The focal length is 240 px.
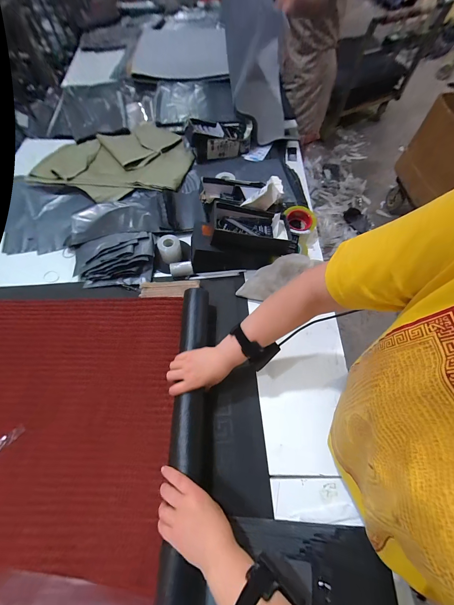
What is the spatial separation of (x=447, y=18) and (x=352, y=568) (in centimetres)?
302.7

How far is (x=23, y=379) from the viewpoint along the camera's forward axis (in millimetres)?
573

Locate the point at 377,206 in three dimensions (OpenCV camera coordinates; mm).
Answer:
(1181, -757, 1859)

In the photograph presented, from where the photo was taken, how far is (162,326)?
620 mm

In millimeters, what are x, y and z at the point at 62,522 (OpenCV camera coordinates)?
(-309, 414, 445)

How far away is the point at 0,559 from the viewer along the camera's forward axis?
1.329ft

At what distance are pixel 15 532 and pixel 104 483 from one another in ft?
0.497

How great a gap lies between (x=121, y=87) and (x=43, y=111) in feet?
1.830

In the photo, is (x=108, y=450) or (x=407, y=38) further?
(x=407, y=38)

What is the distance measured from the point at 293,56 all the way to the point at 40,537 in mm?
1866

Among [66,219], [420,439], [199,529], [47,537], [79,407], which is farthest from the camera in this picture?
[66,219]

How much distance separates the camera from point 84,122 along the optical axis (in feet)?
3.880

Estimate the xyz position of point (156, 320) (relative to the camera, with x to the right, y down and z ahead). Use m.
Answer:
(-0.188, 0.047, 0.629)

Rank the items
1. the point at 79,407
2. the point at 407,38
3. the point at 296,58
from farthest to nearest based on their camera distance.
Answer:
the point at 407,38 > the point at 296,58 > the point at 79,407

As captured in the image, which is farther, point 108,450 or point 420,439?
point 108,450

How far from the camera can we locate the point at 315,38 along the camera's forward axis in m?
1.055

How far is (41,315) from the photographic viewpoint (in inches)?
25.37

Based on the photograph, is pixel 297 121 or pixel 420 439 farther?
pixel 297 121

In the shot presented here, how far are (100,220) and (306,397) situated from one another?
0.838 metres

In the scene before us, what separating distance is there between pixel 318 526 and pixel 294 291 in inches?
18.00

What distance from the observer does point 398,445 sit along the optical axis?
0.233 metres

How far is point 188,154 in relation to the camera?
1029 millimetres

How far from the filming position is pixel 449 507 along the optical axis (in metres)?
0.181
